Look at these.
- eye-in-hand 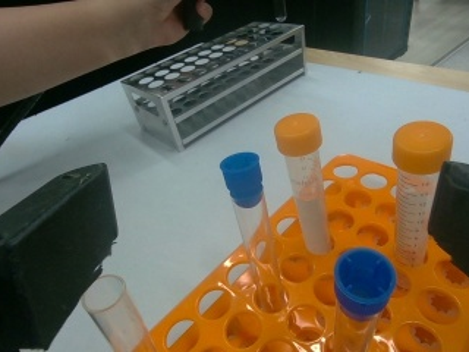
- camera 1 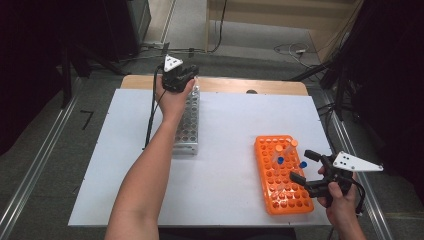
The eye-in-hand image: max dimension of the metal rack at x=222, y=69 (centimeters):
26.4
